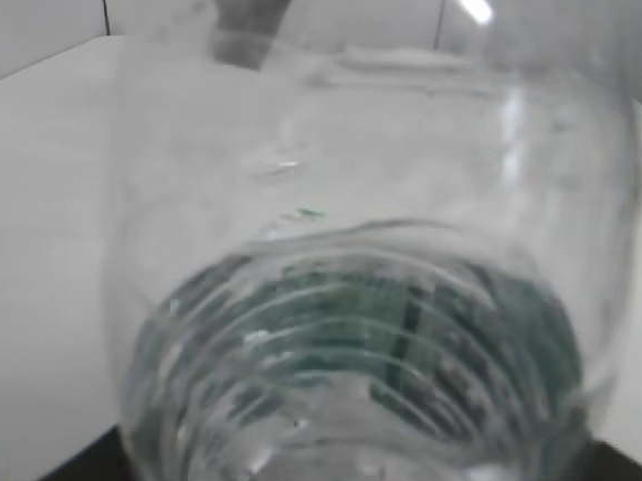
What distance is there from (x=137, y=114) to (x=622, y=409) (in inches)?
14.49

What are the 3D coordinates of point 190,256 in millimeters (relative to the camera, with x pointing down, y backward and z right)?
(8, -272, -65)

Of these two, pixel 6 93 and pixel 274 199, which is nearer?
pixel 274 199

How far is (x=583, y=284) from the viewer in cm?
27.0

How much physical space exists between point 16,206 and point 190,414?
0.849ft

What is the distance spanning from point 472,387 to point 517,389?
0.037ft

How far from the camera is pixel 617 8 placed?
0.56 m

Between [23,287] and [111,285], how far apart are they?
0.121ft

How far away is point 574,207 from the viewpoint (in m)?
0.33

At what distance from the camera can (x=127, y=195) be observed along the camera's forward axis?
12.54 inches

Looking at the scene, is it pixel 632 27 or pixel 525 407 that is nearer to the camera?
pixel 525 407

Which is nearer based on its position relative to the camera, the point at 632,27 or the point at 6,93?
the point at 6,93

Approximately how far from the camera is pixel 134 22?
2.065ft

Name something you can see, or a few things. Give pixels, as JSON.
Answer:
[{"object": "bottle", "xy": [362, 313]}]

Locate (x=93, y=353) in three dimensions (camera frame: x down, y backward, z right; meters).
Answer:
(0.044, -0.217, -0.089)

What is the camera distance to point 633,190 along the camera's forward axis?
361mm

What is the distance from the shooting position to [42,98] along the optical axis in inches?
17.45

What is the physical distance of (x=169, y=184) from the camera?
1.078 feet
